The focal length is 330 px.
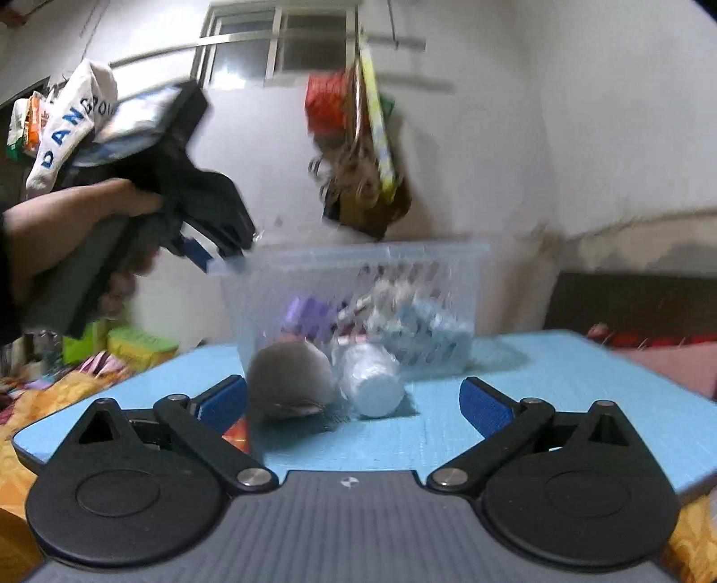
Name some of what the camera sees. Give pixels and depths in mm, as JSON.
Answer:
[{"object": "white bottle", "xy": [372, 372], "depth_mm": 233}, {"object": "basket", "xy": [358, 255], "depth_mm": 279}, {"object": "purple box", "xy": [309, 314], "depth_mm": 302}]

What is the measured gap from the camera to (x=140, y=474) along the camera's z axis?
0.048 metres

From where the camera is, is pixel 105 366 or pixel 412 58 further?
pixel 412 58

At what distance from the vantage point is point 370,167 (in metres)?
0.951

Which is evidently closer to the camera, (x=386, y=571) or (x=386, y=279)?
(x=386, y=571)

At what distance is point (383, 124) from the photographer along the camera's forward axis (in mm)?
913

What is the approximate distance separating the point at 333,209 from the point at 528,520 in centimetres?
101.1

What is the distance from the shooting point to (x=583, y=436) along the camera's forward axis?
62mm

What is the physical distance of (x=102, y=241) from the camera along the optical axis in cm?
14.3

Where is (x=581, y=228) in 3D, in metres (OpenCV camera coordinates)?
(0.943, -0.294, 1.119)

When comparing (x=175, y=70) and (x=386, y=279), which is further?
(x=175, y=70)

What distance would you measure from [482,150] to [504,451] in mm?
1433

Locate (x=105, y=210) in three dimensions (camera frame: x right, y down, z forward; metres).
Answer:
(-0.132, -0.048, 0.138)

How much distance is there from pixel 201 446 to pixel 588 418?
0.099 m

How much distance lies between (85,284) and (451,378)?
31.0 cm

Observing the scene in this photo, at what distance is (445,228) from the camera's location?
1.235 meters

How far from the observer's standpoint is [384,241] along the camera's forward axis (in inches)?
47.76

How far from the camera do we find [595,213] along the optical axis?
1022 millimetres
